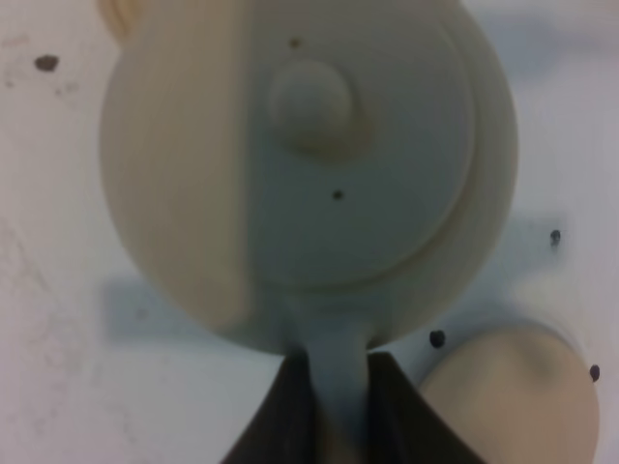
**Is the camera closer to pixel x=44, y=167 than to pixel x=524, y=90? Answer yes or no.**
yes

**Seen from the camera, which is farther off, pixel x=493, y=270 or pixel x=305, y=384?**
pixel x=493, y=270

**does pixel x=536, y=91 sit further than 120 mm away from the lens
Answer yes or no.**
yes

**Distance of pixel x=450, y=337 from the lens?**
260 mm

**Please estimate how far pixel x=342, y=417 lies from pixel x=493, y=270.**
181 mm

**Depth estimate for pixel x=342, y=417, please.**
102 mm

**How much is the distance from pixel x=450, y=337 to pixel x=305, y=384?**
171 mm

